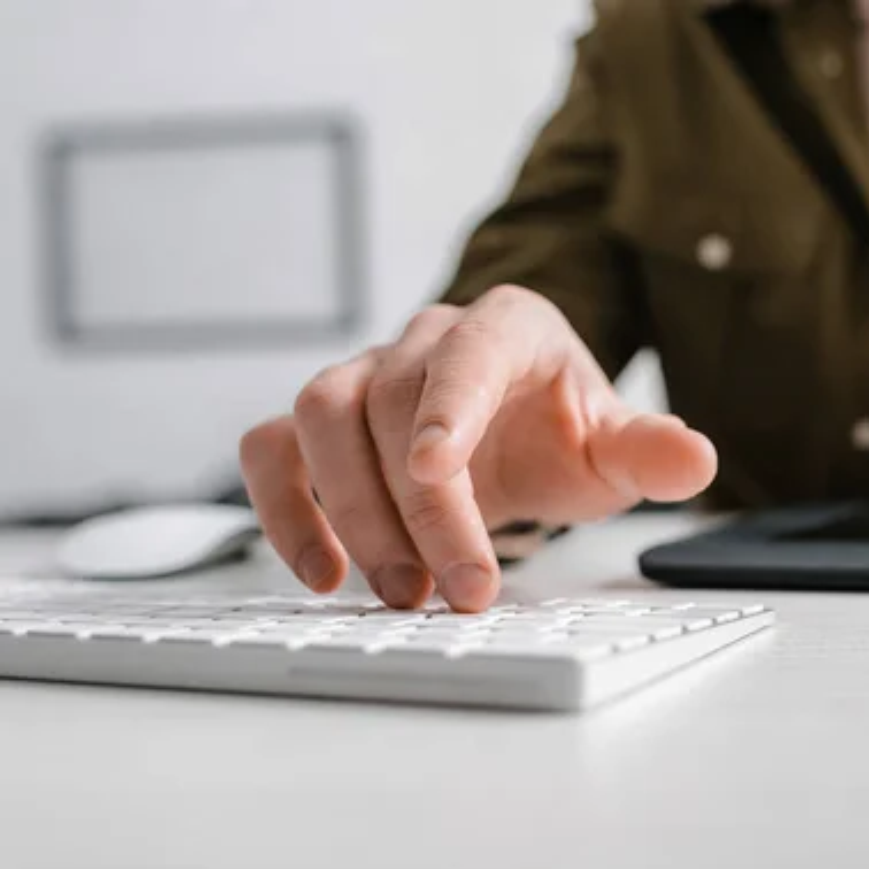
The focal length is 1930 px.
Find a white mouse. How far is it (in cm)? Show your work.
Pixel: (157, 541)
Endpoints: (58, 555), (258, 525)
Size in the image = sqrt((258 - 58)^2 + (555 - 525)^2) = 202 px
True size: about 7.4 cm
Depth = focal length * true size / size in the image = 1930 * 7.4 / 202 = 70.7 cm
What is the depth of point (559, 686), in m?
0.445
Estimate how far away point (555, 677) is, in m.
0.445
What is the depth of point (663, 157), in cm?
100.7
